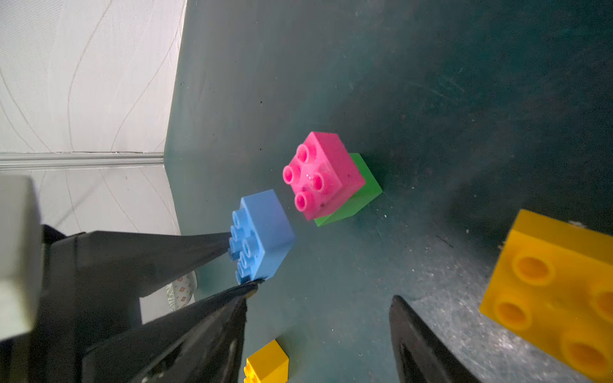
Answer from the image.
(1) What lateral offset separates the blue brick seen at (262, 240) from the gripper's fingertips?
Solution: The TCP must translate sideways to align with the blue brick seen at (262, 240), by 1.1 inches left.
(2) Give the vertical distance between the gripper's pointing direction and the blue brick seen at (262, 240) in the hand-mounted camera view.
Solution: Viewed through the wrist-mounted camera, the blue brick seen at (262, 240) is displaced vertically from the gripper's boresight by 0.4 inches up.
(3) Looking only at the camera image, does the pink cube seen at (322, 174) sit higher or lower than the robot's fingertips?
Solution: The pink cube seen at (322, 174) is higher in the camera image.
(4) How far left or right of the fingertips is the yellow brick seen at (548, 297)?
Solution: Centering the tool tip on the yellow brick seen at (548, 297) calls for a sideways translation of 2.8 inches right.
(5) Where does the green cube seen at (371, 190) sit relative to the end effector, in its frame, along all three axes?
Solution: Reaching the green cube seen at (371, 190) means the fingers travel 1.5 inches right, 1.0 inches up and 2.4 inches forward.
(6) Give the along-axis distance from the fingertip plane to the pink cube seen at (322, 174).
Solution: Ignoring sideways offset, the pink cube seen at (322, 174) is ahead of the fingertips along the gripper's axis by 1.2 inches.
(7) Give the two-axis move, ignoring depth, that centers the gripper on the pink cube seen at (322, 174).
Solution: Lining the jaws up with the pink cube seen at (322, 174) requires a translation of 0.2 inches right and 1.9 inches up.
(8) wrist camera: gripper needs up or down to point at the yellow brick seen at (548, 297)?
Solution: For the jaws to point directly at the yellow brick seen at (548, 297), the camera frame direction is up.
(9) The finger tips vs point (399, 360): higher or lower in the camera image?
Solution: In the camera image, the finger tips appear higher than point (399, 360).
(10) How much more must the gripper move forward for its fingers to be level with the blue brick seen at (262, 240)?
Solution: In the gripper's forward direction, the gap from the tips to the blue brick seen at (262, 240) measures 1.3 inches.
